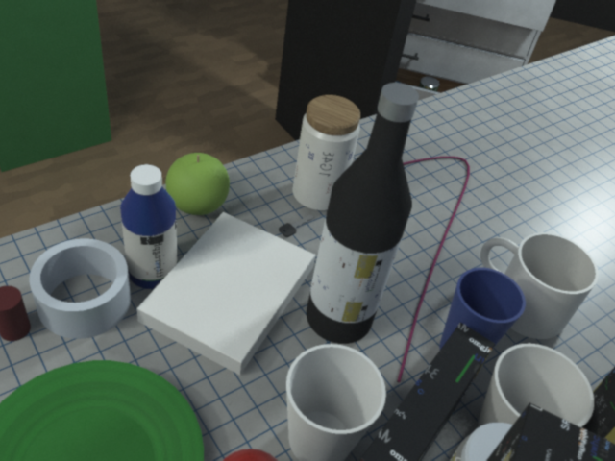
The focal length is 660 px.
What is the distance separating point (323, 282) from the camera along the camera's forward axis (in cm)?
66.4

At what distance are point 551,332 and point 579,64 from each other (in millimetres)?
652

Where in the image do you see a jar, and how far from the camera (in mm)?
[325, 148], 773 mm

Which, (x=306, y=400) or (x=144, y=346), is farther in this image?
(x=144, y=346)

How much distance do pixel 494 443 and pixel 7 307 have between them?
45.9 centimetres

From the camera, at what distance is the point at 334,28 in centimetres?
178.5

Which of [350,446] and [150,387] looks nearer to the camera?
[350,446]

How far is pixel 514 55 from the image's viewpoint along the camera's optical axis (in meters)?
2.170

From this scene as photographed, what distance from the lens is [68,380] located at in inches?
24.73

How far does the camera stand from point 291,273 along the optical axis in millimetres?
744

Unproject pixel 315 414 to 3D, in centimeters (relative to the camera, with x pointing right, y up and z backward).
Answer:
(0.8, -18.2, -65.0)

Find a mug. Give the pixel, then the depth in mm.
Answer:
[554, 271], 786 mm

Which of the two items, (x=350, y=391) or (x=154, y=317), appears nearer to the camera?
(x=350, y=391)

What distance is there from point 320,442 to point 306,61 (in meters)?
1.558

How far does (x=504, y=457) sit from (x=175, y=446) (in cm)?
33.5

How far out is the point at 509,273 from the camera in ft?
2.441

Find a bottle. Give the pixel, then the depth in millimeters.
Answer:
(363, 226), 584 millimeters

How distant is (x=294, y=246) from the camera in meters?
0.773

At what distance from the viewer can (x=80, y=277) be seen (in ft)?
2.404

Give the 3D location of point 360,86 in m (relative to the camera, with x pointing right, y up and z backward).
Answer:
(0.144, 0.388, -1.778)
